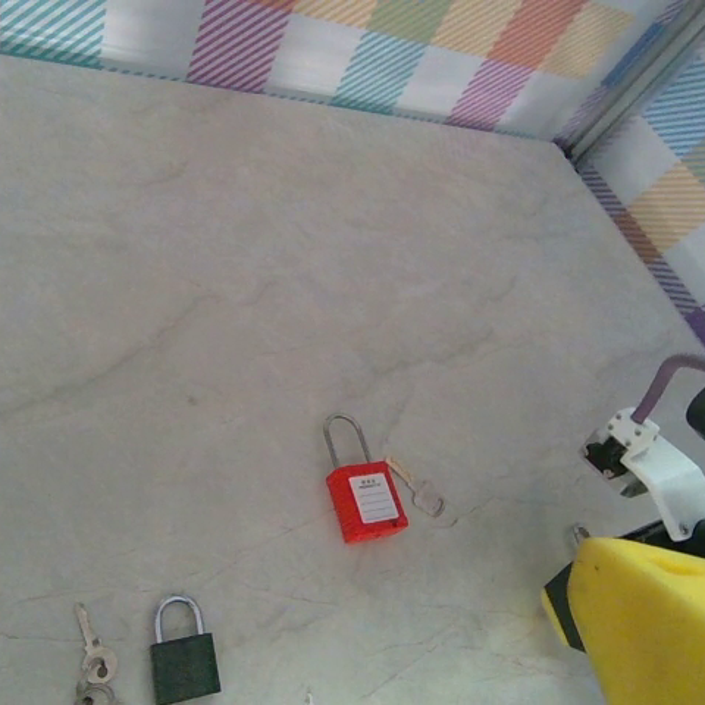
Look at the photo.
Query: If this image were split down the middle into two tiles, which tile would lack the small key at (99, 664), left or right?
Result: right
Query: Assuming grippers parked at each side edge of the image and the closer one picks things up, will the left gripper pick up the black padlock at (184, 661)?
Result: yes
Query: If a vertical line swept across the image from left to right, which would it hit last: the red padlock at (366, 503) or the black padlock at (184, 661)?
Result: the red padlock
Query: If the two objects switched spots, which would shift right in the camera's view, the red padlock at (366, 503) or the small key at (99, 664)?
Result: the small key
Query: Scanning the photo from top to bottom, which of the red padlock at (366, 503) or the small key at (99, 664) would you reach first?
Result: the red padlock
